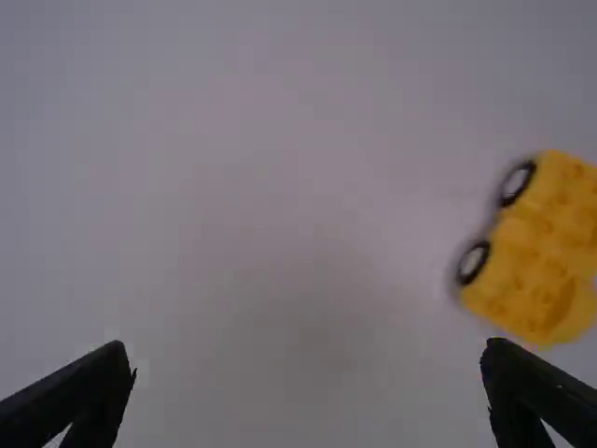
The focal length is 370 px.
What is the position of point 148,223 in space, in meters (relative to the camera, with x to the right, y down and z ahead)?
(-0.097, -0.002, 0.223)

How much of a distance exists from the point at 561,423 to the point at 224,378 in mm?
187

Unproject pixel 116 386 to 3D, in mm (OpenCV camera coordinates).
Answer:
(-46, 38, 87)

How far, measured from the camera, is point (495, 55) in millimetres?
208

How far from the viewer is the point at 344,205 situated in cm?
21.4

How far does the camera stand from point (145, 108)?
22.5cm

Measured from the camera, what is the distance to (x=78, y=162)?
0.23 meters

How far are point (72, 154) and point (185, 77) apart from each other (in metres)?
0.09

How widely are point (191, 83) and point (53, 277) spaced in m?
0.15

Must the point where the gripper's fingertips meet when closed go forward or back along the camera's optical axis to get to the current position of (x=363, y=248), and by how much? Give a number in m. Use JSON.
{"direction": "forward", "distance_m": 0.117}

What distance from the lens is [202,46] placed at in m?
0.22

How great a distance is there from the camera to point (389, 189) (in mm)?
212

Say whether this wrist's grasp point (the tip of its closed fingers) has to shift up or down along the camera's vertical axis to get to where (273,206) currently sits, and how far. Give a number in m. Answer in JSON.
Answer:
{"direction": "up", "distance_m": 0.047}

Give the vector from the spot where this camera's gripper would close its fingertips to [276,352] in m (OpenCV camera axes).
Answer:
(-0.018, 0.039, 0.120)

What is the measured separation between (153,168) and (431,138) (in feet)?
0.55

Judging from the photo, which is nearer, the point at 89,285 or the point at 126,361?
the point at 126,361

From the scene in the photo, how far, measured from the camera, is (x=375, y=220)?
0.696ft

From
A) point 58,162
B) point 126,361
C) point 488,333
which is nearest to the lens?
point 126,361

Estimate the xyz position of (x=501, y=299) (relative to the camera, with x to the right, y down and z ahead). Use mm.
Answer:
(99, 37, 185)

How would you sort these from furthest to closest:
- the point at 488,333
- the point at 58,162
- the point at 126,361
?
the point at 58,162 → the point at 488,333 → the point at 126,361

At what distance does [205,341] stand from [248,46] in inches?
7.10

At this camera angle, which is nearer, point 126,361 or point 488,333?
point 126,361

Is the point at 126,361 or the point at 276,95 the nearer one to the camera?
the point at 126,361

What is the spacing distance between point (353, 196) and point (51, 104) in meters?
0.20

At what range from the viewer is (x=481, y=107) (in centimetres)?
20.8

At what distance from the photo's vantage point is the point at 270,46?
0.718ft

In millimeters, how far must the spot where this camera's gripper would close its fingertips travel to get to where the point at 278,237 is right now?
126
